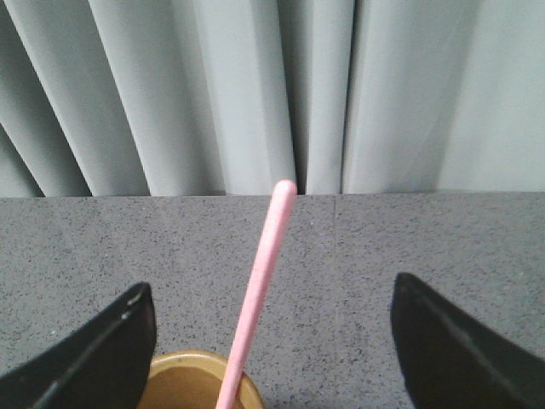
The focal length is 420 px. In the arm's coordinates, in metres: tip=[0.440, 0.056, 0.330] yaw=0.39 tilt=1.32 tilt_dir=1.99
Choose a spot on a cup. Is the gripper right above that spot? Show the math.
Cup: at (184, 379)
Going straight down, the gripper lands: below the picture
Error right in the picture ≈ -0.060 m
Error up in the picture ≈ 0.039 m
Picture right, in the arm's axes = (cos(yaw), sin(yaw)) = (cos(0.39), sin(0.39)) = (0.925, 0.380)
Picture up, in the arm's axes = (-sin(yaw), cos(yaw)) = (-0.380, 0.925)
Move = error right * picture right + error up * picture up = -0.060 * (0.925, 0.380) + 0.039 * (-0.380, 0.925) = (-0.070, 0.013) m
New position = tip + move = (0.440, 0.056) + (-0.070, 0.013) = (0.370, 0.069) m
Length of the move = sqrt((-0.070)^2 + 0.013^2) = 0.071 m
Lined up (within 0.02 m)? 0.071 >= 0.02, so no
